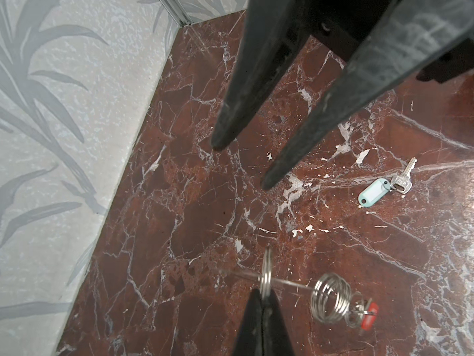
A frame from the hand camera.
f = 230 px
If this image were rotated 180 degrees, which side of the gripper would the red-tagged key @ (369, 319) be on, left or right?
left
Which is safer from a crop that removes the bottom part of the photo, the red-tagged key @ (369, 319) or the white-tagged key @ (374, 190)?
the white-tagged key
